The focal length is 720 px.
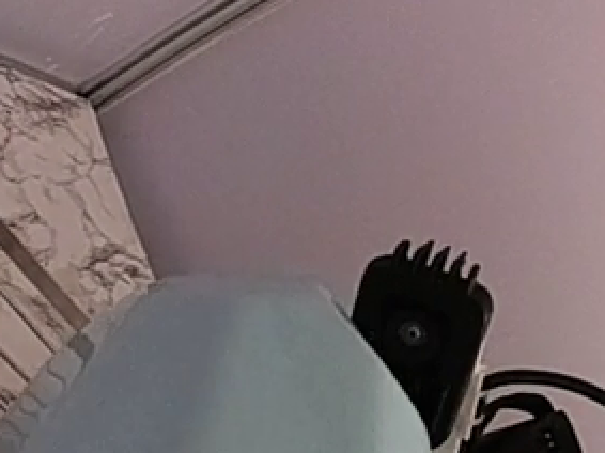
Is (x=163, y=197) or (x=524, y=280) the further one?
(x=163, y=197)

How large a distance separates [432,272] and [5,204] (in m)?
0.505

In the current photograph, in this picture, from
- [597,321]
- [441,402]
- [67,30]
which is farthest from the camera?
[67,30]

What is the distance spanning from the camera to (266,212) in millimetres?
808

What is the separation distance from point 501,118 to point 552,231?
132 millimetres

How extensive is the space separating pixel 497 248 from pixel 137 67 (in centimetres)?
48.0

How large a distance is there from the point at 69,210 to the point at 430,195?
37.0 centimetres

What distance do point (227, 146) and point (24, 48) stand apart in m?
0.259

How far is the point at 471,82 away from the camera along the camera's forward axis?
2.458 ft

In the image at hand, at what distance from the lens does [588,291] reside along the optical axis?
0.691m

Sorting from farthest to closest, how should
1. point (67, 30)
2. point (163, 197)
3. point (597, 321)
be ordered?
point (163, 197) > point (67, 30) > point (597, 321)

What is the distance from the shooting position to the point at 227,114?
83.8cm

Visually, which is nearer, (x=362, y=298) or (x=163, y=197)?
(x=362, y=298)

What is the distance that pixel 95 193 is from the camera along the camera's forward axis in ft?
2.493

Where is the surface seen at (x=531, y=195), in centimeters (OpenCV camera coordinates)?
(23.4, -3.4, 71.8)

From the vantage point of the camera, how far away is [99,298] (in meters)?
0.671

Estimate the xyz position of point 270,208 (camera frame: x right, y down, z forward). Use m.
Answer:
(-0.036, -0.020, 0.807)

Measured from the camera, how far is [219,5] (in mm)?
825

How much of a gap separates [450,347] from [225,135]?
668mm

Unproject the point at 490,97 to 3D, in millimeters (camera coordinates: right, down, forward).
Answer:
(196, -140, 741)

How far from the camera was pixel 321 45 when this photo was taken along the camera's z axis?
0.808 meters

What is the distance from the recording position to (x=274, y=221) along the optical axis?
80.4 centimetres

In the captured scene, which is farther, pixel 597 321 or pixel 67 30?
pixel 67 30
